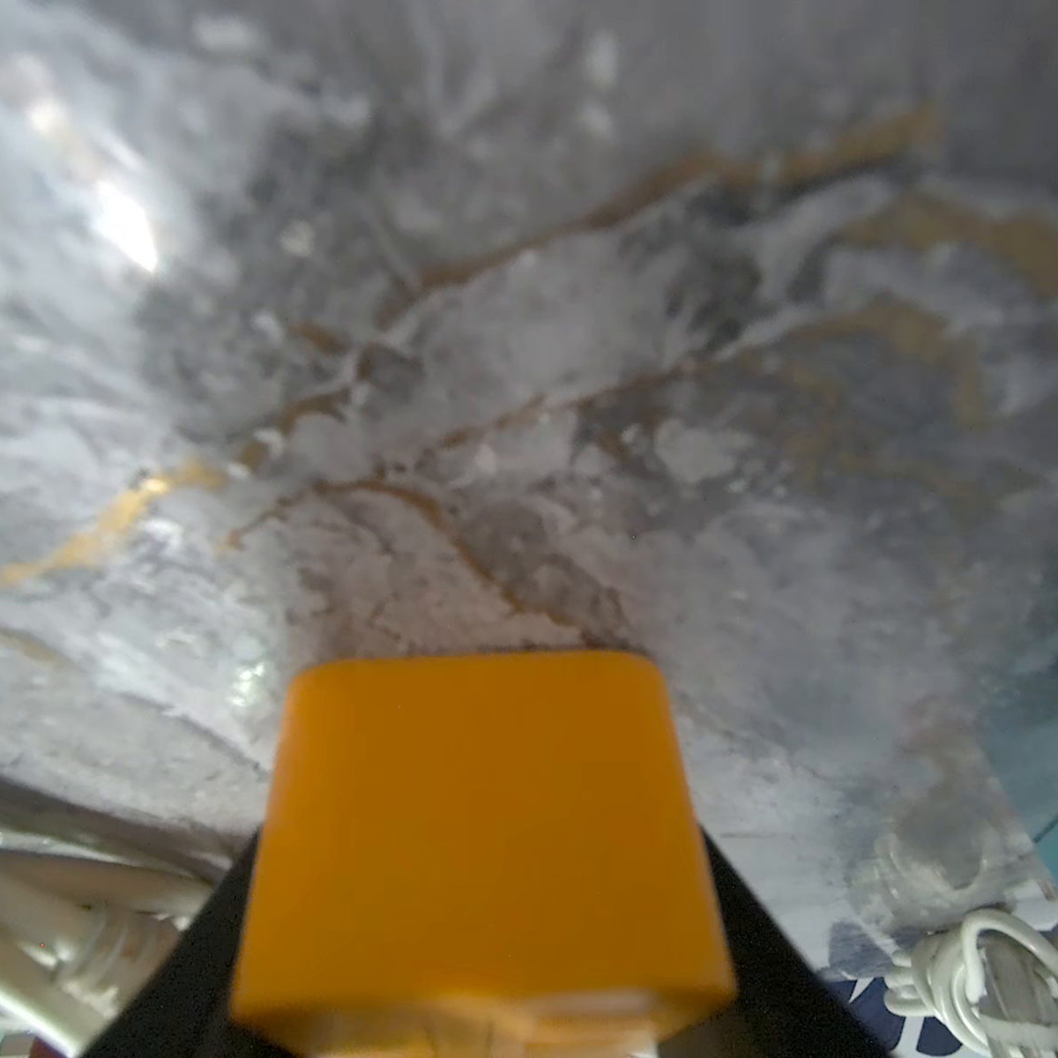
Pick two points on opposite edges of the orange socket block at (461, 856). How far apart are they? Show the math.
Real size: about 4.7 cm
Edge pixels: (256, 861), (703, 851)
Size in pixels = sqrt((703 - 256)^2 + (861 - 851)^2) = 447 px
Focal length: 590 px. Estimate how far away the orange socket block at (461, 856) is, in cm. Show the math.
Distance from the camera = focal length * real size / size in pixels = 590 * 4.7 / 447 = 6.2 cm
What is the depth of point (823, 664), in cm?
7.9
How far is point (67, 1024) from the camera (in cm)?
10.9
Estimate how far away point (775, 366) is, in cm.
4.4
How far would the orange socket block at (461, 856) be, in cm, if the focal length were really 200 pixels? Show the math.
Distance from the camera = focal length * real size / size in pixels = 200 * 4.7 / 447 = 2.1 cm
